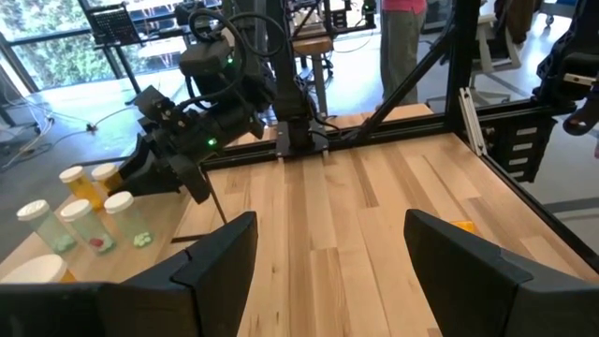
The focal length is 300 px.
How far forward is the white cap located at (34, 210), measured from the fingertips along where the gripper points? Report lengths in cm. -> 18.6
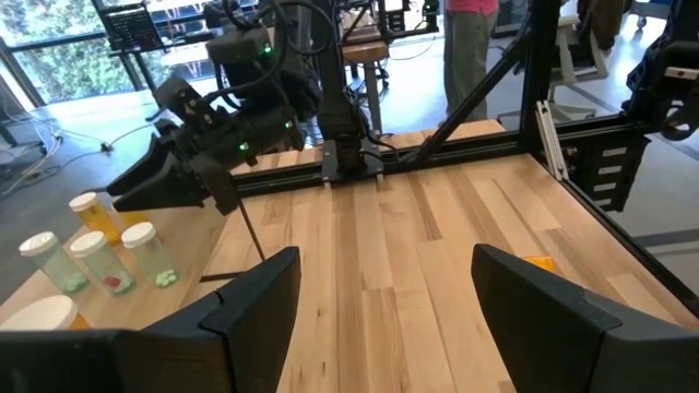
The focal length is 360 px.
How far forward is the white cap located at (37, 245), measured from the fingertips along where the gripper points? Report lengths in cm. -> 18.5
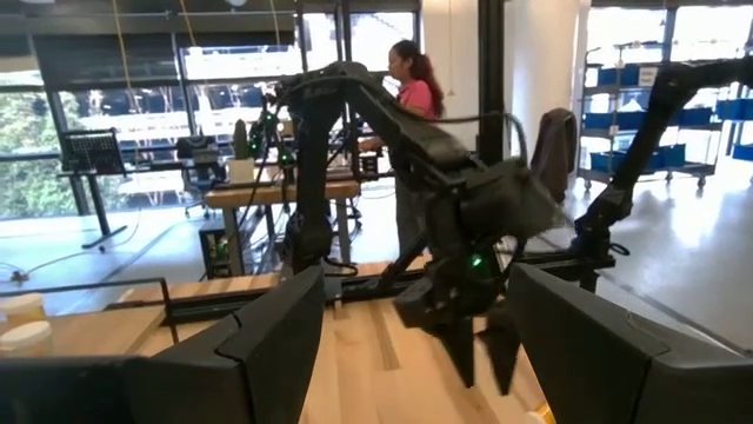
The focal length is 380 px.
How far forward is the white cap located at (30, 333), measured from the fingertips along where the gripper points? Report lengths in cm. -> 13.3
